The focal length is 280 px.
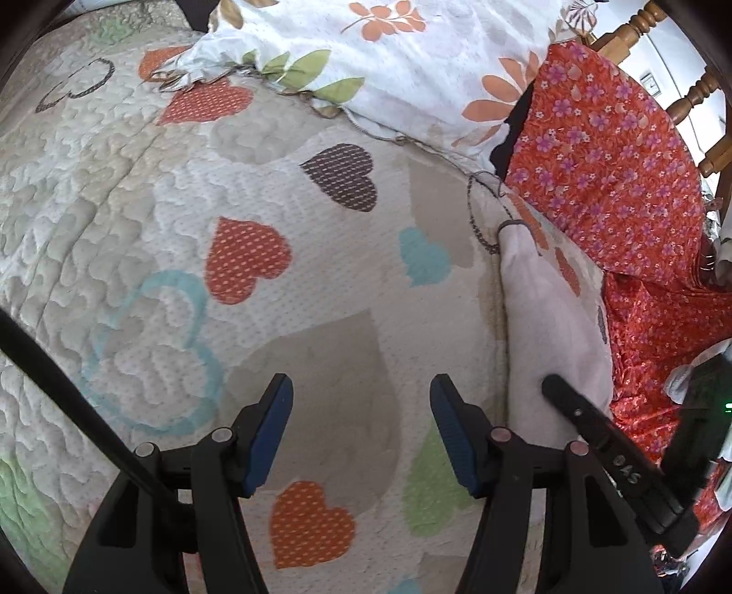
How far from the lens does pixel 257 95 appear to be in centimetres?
21.0

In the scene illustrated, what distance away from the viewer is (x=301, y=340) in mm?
166

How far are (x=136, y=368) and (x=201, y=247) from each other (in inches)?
3.35

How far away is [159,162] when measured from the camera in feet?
0.501

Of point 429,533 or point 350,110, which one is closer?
point 429,533

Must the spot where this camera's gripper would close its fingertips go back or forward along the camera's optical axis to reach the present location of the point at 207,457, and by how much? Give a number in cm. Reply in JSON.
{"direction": "back", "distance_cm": 6.9}

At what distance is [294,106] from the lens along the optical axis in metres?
0.227

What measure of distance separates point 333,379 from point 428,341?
79 mm

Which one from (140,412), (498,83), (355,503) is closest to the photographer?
(140,412)

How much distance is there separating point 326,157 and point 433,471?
26.7 centimetres

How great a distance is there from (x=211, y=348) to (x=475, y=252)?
0.817 ft

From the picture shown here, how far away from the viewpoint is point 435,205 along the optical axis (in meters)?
0.266

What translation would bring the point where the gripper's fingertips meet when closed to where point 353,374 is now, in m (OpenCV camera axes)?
(-0.005, 0.008, 0.041)

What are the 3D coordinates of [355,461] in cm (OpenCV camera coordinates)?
(-0.4, 9.3, 15.0)

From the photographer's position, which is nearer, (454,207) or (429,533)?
(429,533)

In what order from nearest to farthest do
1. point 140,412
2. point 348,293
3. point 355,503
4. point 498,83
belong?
point 140,412
point 355,503
point 348,293
point 498,83

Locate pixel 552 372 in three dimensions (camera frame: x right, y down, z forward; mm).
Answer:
(154, 53, 185)

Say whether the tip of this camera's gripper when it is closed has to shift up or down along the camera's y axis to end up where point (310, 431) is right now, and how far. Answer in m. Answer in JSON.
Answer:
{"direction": "down", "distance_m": 0.037}

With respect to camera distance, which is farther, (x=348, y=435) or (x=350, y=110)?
(x=350, y=110)

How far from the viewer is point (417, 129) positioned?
0.888ft

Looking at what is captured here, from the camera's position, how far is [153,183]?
0.147 m

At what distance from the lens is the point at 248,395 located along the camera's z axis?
0.141 metres

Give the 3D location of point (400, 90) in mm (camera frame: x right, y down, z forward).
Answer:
(40, -225, 228)

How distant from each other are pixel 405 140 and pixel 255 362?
278 mm

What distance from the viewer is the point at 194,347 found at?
136 millimetres

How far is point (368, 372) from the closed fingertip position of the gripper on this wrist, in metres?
0.046

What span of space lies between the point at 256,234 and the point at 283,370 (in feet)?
0.303
